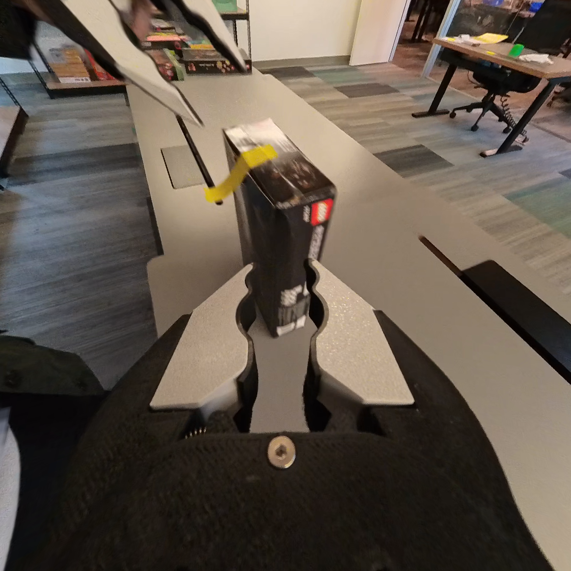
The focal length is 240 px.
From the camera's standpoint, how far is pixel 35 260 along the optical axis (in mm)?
1405

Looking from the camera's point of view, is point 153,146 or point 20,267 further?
point 20,267

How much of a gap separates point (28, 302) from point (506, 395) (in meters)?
1.891

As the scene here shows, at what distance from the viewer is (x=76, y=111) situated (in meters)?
2.584

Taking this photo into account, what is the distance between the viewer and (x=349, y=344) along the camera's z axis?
81 mm

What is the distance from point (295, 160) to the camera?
219mm

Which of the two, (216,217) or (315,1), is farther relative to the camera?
(315,1)

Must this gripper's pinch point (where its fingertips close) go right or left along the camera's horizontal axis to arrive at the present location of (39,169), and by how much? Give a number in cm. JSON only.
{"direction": "left", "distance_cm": 198.0}

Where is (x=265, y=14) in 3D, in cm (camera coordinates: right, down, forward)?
(-28.3, -381.4, 337.4)

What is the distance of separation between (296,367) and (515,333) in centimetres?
40.0

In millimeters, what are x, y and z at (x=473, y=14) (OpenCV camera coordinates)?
(2577, -3729, 3292)

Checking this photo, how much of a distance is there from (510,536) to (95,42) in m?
0.303

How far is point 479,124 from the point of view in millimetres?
2923

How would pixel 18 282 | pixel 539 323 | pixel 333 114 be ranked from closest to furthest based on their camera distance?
pixel 539 323 < pixel 18 282 < pixel 333 114

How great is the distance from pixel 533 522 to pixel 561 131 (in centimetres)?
461.5

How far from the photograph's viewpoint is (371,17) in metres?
3.766

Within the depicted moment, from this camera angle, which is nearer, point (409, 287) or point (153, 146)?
point (409, 287)

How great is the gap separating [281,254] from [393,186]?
682 mm

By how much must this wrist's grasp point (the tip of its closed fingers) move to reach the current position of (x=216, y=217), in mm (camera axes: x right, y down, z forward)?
(-177, -163, 472)

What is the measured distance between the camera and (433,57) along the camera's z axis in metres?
3.808

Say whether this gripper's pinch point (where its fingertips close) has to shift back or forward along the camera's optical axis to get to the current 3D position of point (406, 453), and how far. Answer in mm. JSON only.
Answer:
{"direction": "back", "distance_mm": 103}

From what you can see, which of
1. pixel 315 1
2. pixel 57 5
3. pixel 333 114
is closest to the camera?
pixel 57 5

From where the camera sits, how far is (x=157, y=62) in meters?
1.282

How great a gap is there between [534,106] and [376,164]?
2652 mm

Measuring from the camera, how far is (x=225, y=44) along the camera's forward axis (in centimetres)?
18.9

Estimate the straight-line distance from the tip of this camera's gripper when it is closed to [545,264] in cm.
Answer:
225.8

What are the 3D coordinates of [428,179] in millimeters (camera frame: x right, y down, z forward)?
(1280, -948, 2141)
